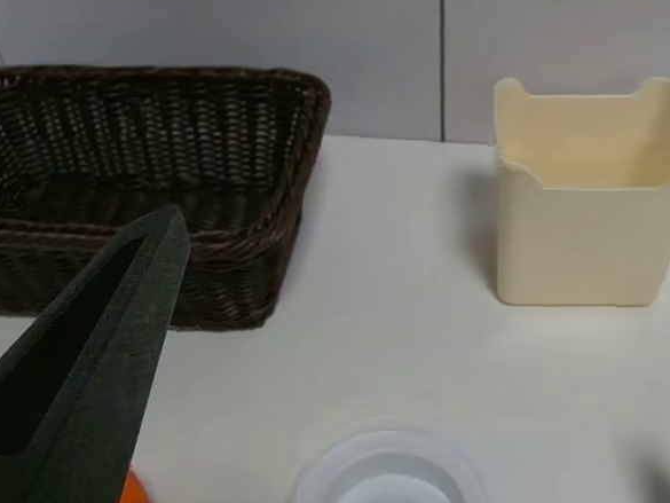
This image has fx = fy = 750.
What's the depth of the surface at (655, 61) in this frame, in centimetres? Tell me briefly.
Depth: 52.6 cm.
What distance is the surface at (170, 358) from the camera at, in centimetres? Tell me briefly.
Somewhere near 49.4 cm.
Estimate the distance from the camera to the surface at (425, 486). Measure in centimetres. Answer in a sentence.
It's 41.1 cm away.
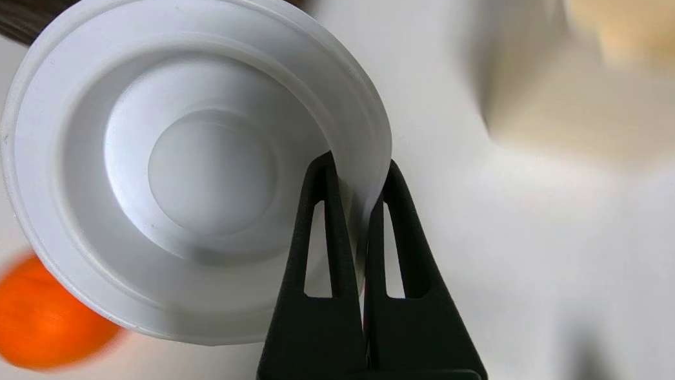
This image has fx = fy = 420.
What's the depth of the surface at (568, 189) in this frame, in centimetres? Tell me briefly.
Depth: 30.7 cm.
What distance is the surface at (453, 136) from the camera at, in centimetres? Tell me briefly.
Somewhere near 32.2 cm.
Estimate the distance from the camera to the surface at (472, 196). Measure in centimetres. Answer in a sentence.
It's 30.6 cm away.
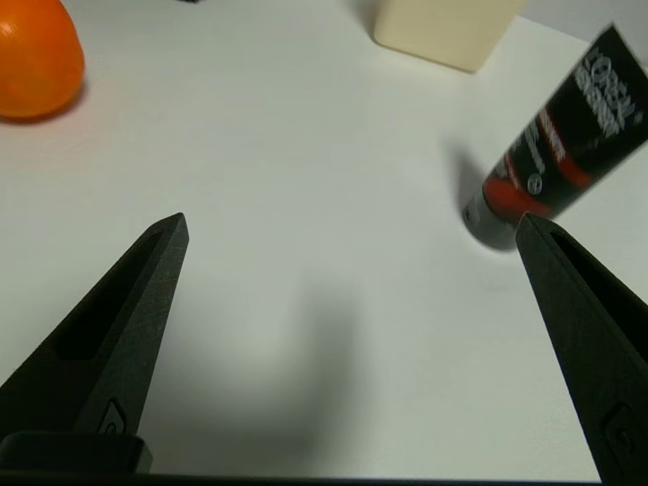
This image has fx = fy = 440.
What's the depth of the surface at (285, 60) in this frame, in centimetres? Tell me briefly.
Depth: 36.5 cm.
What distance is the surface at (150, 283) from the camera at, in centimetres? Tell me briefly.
Somewhere near 9.8 cm.
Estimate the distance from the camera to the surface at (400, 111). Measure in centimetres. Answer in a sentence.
It's 36.6 cm away.
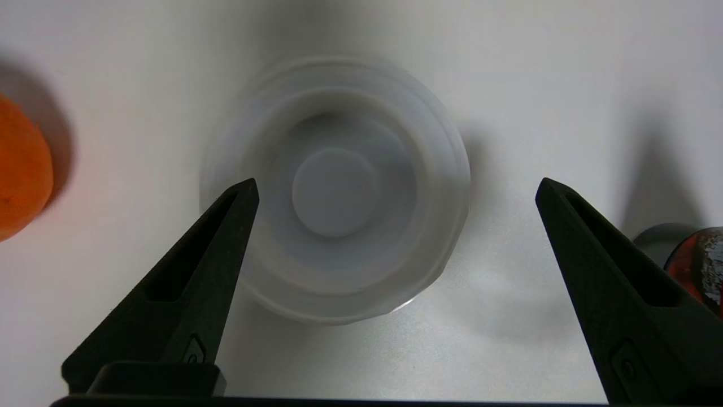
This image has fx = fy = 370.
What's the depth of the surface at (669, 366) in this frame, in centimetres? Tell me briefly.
Depth: 6.7 cm.
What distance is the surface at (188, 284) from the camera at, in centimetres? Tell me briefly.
Somewhere near 8.2 cm.
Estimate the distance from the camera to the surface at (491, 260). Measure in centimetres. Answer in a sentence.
It's 17.9 cm away.
